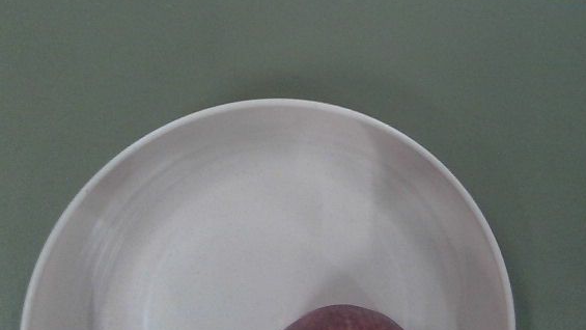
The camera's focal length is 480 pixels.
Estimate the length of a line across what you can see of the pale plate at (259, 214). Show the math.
Real span ≈ 18.0 cm
Edges: (54, 229), (490, 229)
Span in pixels = 490 − 54 = 436 px
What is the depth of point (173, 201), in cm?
21.5
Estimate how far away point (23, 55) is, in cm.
22.0
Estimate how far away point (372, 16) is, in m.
0.23
